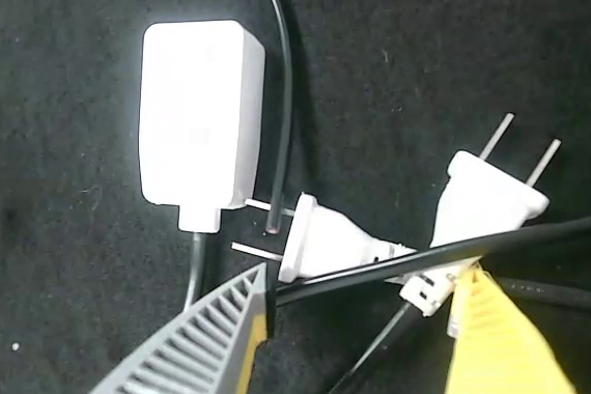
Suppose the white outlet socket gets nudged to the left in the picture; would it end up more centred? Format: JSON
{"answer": "no"}
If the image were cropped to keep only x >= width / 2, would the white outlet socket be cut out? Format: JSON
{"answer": "yes"}
